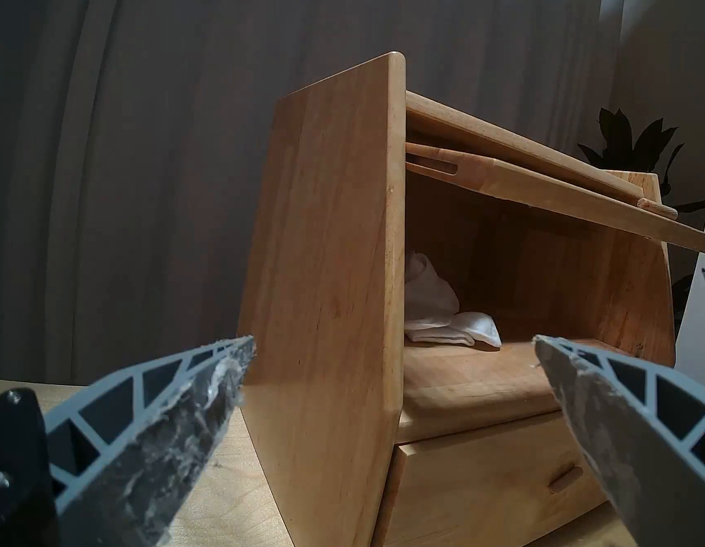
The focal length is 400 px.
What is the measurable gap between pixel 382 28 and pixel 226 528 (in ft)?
3.945

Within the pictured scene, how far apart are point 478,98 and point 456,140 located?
3.635ft

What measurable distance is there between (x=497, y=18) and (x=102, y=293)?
1456mm

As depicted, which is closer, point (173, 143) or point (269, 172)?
point (269, 172)

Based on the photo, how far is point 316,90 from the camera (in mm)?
368

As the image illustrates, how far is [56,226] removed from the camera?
33.20 inches

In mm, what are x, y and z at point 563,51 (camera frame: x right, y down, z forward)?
(820, -870, 1362)

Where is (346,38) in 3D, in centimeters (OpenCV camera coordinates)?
(-2.6, -64.6, 103.7)

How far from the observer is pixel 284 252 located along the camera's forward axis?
400 millimetres

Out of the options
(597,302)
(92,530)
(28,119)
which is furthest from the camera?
(28,119)

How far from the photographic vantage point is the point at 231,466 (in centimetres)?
41.1

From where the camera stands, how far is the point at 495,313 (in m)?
0.533

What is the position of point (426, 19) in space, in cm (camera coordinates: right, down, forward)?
(21.3, -77.2, 110.5)

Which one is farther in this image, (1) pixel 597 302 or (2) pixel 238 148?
(2) pixel 238 148

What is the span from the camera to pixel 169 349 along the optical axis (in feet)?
3.335

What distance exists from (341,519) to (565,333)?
0.373 metres

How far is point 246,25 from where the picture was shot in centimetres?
92.4

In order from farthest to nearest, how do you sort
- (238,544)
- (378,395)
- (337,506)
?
(238,544), (337,506), (378,395)

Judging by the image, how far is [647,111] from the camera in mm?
1418

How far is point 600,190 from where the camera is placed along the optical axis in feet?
1.324

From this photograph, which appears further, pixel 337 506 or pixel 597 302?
pixel 597 302

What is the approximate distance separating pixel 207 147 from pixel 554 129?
49.65 inches

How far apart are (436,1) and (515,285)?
38.94 inches
